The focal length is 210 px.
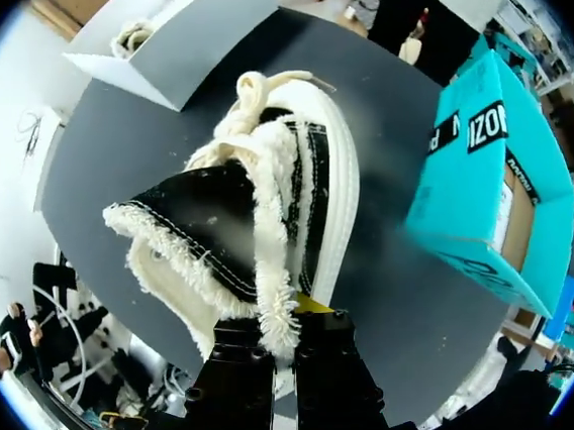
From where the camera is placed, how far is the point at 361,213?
0.876 ft

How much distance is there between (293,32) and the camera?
27.3 cm

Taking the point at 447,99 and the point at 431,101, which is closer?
the point at 447,99

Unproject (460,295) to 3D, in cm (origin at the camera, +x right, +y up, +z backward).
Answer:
(30.1, -13.9, -26.0)

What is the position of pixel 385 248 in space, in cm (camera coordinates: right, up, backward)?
(13.3, -4.6, -26.5)

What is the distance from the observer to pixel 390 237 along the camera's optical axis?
26.6cm

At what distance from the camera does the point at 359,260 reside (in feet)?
0.87

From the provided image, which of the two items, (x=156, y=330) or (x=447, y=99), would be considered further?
(x=156, y=330)

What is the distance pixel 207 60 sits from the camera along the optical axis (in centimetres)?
24.7

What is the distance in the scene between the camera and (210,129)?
272mm

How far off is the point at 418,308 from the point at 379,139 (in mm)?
261

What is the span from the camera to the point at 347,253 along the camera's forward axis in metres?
0.27

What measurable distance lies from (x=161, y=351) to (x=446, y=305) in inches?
19.47

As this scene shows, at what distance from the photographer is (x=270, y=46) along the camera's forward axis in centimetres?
27.3

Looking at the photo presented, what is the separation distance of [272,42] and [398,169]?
28.9 centimetres

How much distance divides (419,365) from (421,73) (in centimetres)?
53.5

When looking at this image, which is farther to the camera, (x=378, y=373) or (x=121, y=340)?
(x=121, y=340)
